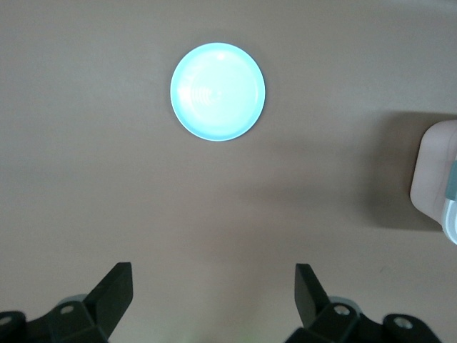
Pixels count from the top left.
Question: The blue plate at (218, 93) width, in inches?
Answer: about 7.3 in

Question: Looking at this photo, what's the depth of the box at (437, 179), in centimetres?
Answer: about 49.9 cm

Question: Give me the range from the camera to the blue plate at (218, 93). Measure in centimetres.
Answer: about 55.0 cm

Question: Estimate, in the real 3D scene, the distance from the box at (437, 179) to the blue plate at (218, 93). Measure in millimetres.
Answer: about 439 mm

